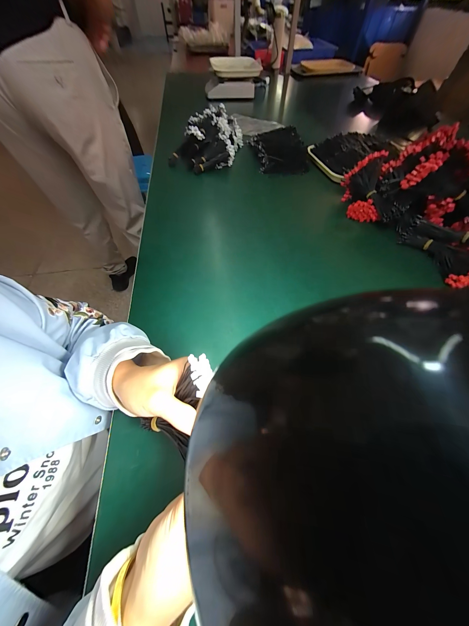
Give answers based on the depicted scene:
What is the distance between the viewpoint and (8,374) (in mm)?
181

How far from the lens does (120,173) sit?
0.697 meters

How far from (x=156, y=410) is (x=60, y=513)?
0.296m

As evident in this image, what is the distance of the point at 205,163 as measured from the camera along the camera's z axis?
0.583 m

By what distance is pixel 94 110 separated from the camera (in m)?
0.553

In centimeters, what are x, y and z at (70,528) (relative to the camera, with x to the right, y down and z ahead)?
(-24.7, 32.5, 30.2)

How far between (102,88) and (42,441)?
84.7cm

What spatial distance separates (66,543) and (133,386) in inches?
13.94

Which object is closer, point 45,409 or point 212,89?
point 45,409

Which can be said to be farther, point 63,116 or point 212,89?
point 212,89

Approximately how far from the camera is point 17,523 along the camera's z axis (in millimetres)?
179

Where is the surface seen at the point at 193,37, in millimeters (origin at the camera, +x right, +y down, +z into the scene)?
(-316, -2121, 1543)

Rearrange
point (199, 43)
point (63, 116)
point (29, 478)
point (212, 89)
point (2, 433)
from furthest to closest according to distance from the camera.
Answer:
point (199, 43)
point (212, 89)
point (63, 116)
point (29, 478)
point (2, 433)

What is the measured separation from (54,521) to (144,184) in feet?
4.554

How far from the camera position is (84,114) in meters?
0.550

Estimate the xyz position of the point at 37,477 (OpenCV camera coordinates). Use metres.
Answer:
(-0.198, 0.165, 0.200)

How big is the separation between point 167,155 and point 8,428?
710 millimetres

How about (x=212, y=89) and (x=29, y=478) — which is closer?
(x=29, y=478)

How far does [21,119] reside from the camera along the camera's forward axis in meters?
0.536

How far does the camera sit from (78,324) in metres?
0.294

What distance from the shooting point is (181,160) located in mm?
609

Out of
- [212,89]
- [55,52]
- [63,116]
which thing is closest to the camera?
[55,52]

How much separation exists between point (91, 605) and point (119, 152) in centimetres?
93.9
